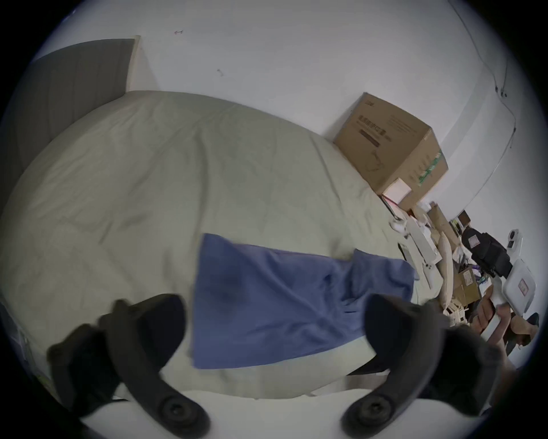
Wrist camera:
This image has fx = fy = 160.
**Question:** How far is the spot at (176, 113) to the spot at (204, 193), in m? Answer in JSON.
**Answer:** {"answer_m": 0.472}

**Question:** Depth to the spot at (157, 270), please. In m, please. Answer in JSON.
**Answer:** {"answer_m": 0.163}

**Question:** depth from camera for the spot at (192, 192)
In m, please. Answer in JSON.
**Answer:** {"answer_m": 0.271}

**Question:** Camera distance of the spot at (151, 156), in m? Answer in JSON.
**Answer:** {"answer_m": 0.272}

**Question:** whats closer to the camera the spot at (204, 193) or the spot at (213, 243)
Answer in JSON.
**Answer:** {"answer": "spot at (213, 243)"}

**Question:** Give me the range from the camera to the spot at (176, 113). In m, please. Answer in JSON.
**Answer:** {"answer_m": 0.463}

